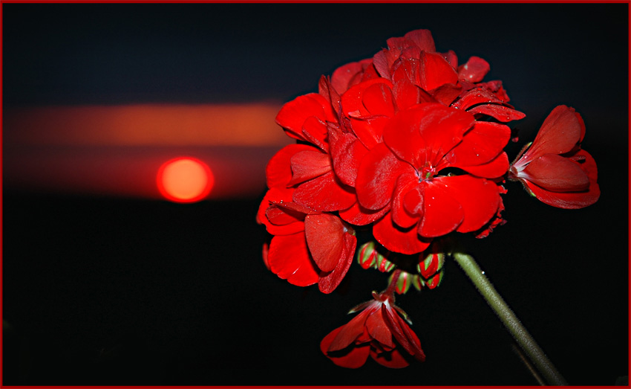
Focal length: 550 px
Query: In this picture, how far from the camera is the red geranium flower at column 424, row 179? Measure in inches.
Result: 6.0 inches
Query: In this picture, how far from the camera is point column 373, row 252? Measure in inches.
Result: 7.0 inches
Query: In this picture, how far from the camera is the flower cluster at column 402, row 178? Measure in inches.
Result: 5.8 inches
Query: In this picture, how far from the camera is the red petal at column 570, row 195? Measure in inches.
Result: 6.5 inches
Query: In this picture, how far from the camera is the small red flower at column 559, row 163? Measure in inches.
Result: 6.2 inches
